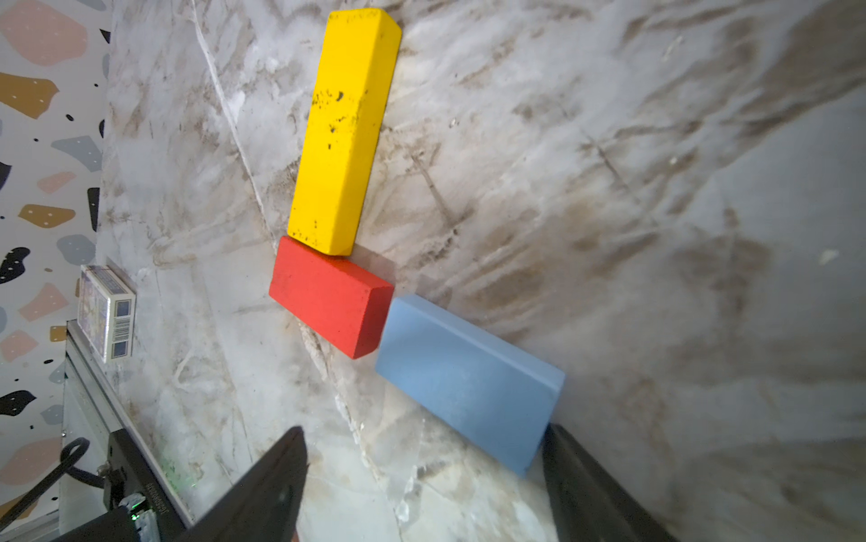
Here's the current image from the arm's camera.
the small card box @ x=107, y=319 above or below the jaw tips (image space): above
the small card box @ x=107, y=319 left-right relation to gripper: left
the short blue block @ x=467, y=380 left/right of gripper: right
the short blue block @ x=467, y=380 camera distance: 4 inches
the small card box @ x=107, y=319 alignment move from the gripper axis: 11 inches left, 3 inches down
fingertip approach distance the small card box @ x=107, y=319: 6 inches
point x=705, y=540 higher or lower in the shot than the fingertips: lower
